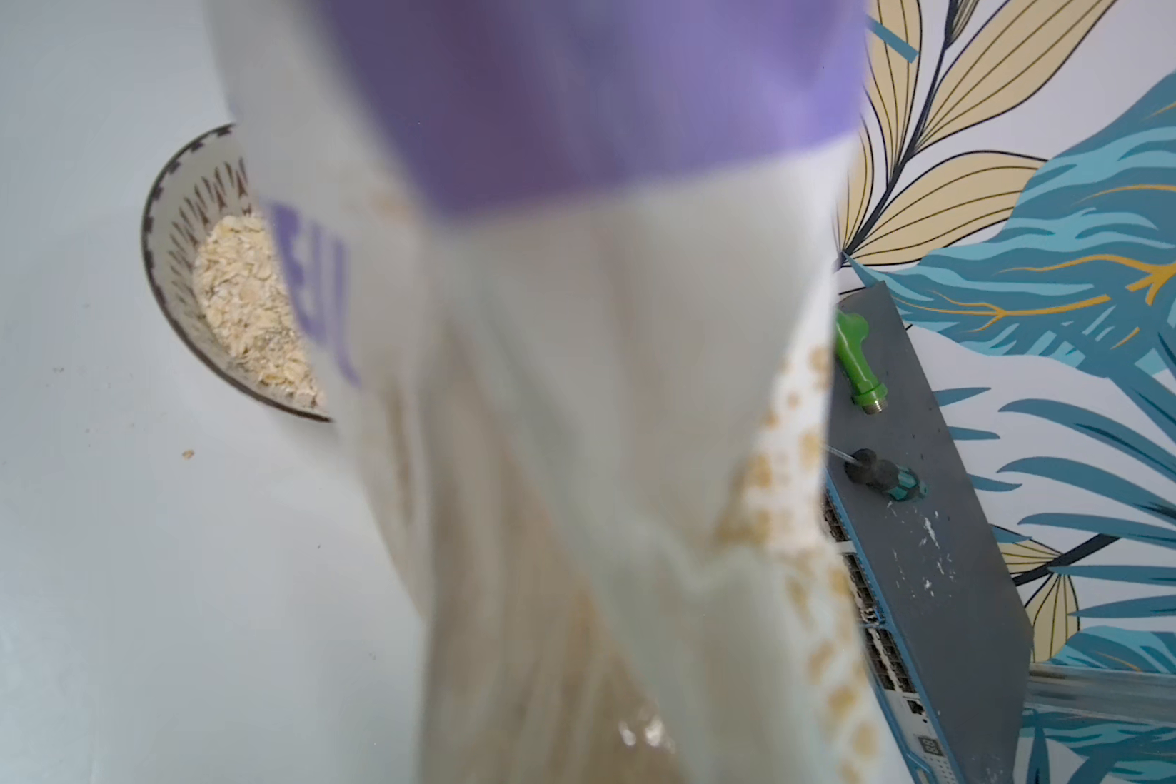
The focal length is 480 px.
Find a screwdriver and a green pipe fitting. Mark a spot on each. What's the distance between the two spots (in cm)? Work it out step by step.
Screwdriver: at (872, 471), depth ~ 39.1 cm
Green pipe fitting: at (867, 390), depth ~ 42.8 cm
Offset across the image ~ 6.5 cm
Depth offset = 42.8 - 39.1 = 3.7 cm
Distance = sqrt(offset across the image**2 + depth offset**2) = sqrt(6.5**2 + 3.7**2) = 7.5 cm
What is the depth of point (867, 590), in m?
0.406
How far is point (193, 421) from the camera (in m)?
0.188
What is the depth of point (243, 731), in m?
0.176
